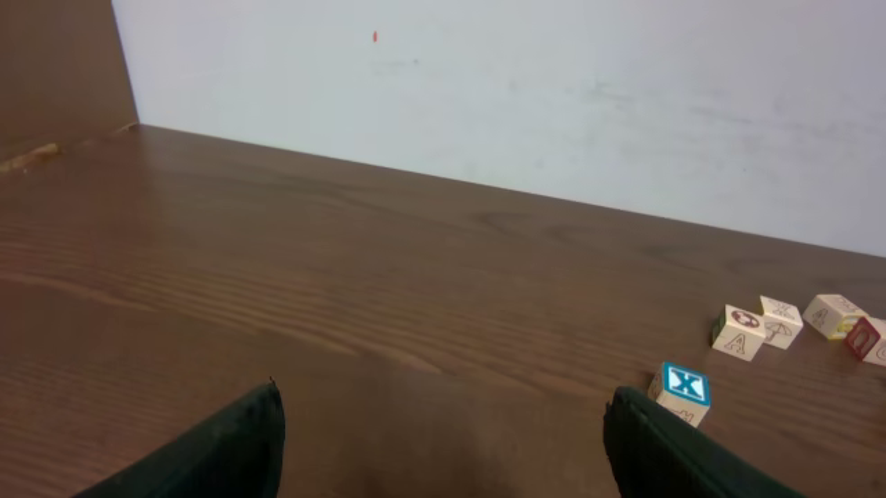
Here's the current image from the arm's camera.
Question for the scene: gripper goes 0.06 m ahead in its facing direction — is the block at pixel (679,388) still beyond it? yes
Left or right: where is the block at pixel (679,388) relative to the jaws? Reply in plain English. Hmm, right.
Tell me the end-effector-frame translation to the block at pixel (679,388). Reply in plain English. Move the gripper 0.153 m right, 0.139 m down and 0.154 m forward.
